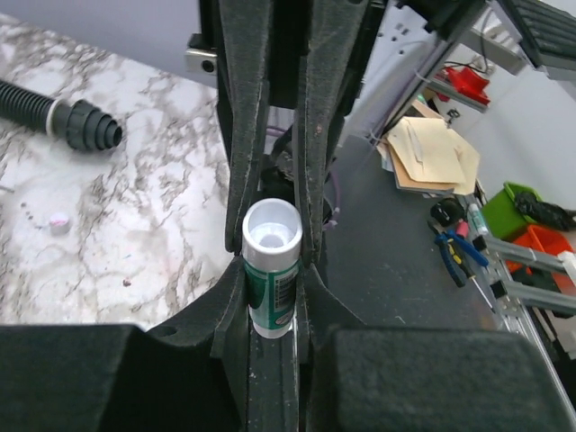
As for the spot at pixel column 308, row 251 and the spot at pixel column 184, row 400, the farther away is the spot at pixel column 308, row 251.
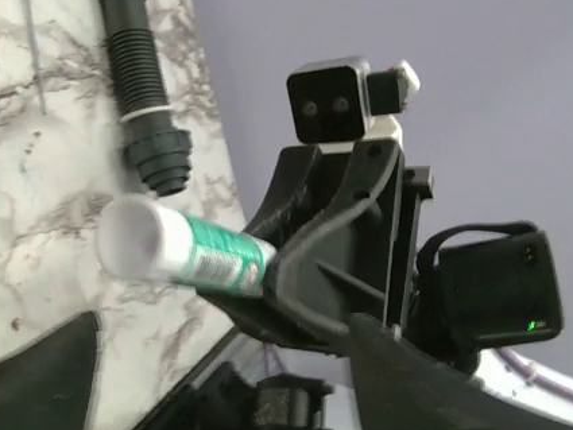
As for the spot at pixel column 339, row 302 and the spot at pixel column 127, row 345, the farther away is the spot at pixel column 127, row 345.
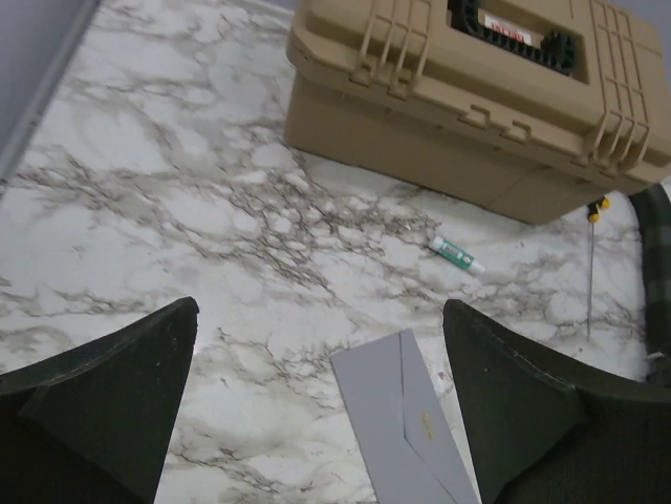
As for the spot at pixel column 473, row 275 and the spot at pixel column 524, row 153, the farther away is the spot at pixel column 473, row 275.
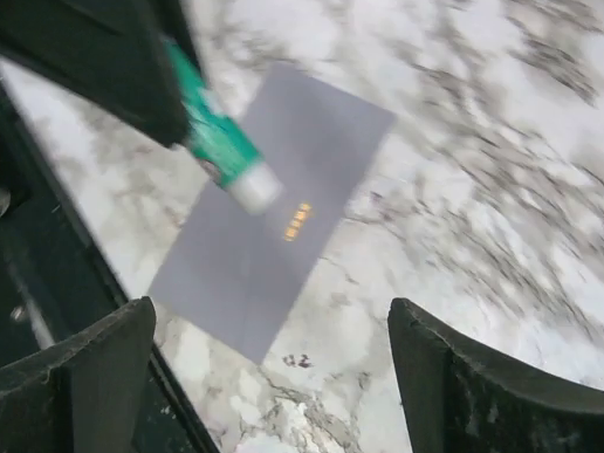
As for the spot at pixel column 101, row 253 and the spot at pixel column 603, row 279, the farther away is the spot at pixel column 101, row 253.
